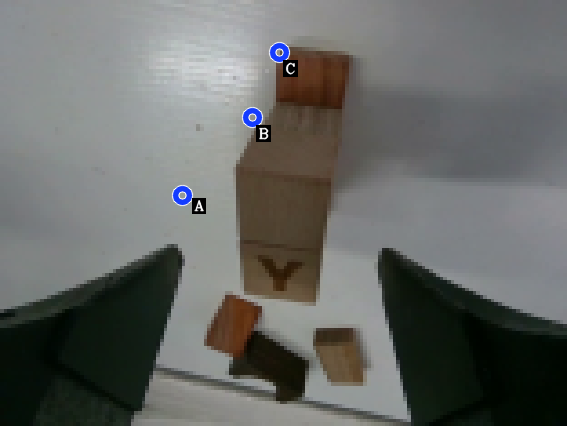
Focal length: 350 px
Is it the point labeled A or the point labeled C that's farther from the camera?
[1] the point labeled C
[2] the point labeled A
2
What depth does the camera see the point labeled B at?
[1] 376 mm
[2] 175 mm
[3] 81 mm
2
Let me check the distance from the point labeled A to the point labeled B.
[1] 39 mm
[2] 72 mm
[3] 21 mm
2
